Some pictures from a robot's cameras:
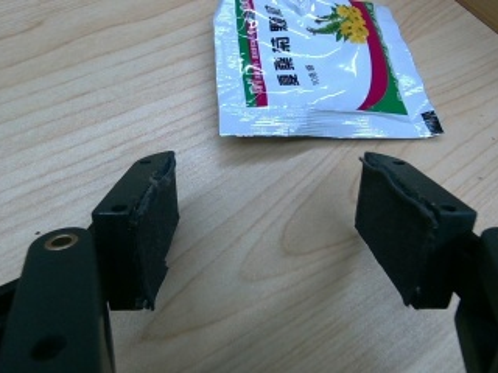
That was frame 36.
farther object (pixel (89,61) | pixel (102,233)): pixel (89,61)
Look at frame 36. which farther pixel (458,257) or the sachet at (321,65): the sachet at (321,65)
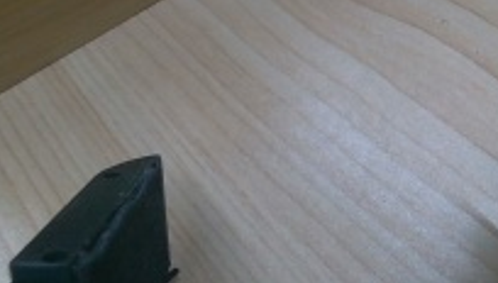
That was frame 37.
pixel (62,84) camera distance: 13.1 cm
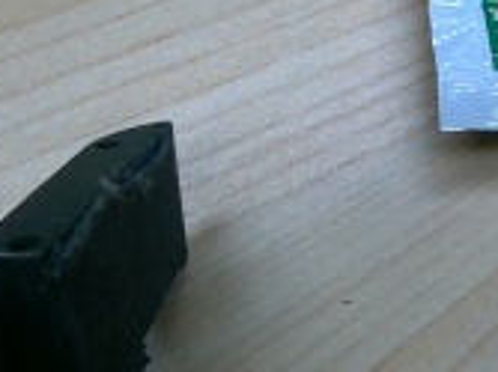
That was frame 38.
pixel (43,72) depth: 12.5 cm
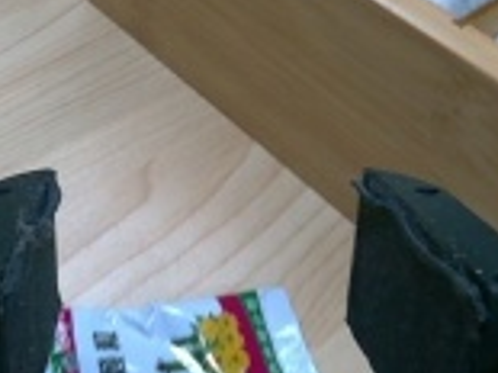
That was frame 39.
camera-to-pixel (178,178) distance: 23.7 cm
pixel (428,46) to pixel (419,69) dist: 0.7 cm
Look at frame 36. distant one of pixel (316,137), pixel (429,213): pixel (316,137)
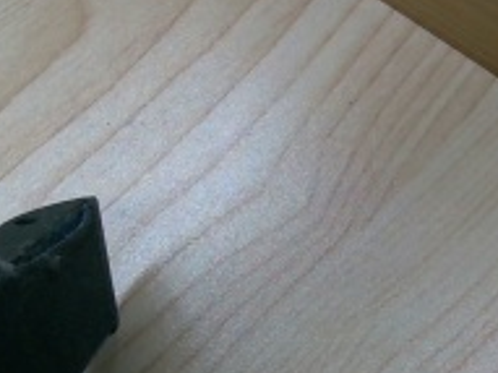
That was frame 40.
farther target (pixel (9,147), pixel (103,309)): pixel (9,147)
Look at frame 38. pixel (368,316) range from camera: 9.7 cm
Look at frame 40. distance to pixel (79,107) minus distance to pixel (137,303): 2.1 cm
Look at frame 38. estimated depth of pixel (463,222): 10.1 cm
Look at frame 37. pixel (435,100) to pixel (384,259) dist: 4.1 cm
